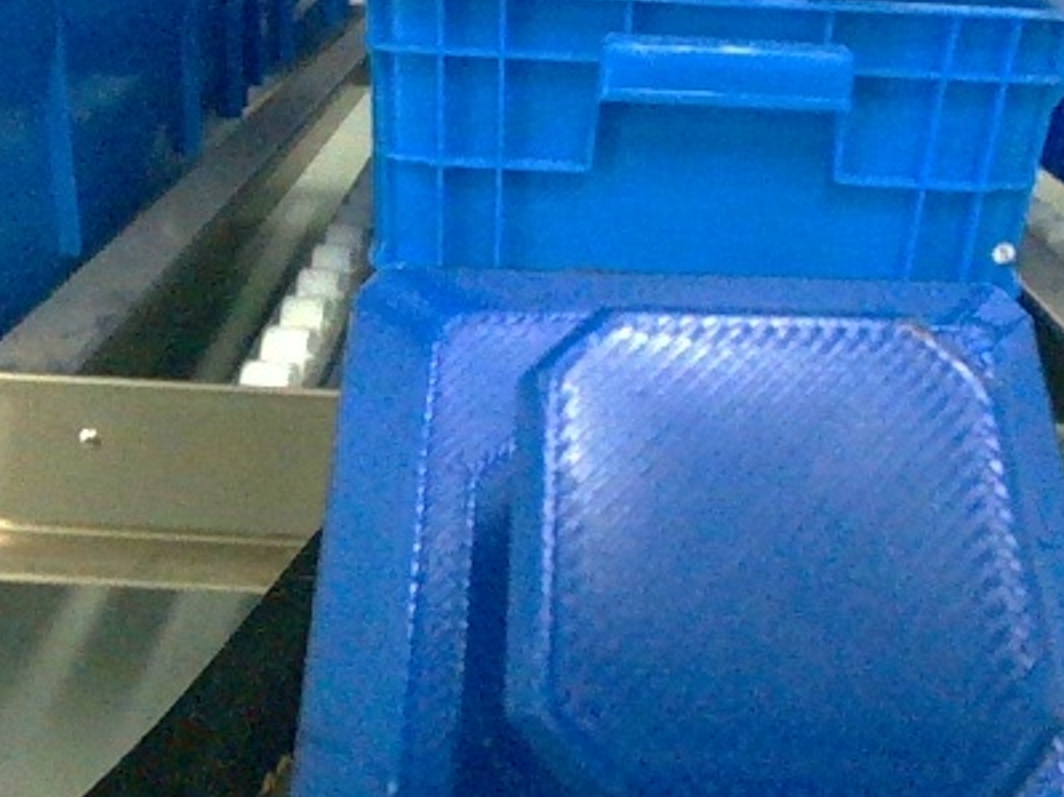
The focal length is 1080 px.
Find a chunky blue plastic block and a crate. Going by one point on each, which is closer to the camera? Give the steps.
Chunky blue plastic block: pixel (716, 499), depth ≈ 6.2 cm
Crate: pixel (692, 99), depth ≈ 44.2 cm
Compare the depths: 6.2 < 44.2
Closer to the camera: chunky blue plastic block
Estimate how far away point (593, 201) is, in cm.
48.0
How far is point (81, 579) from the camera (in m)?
0.462
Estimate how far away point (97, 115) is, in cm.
56.3
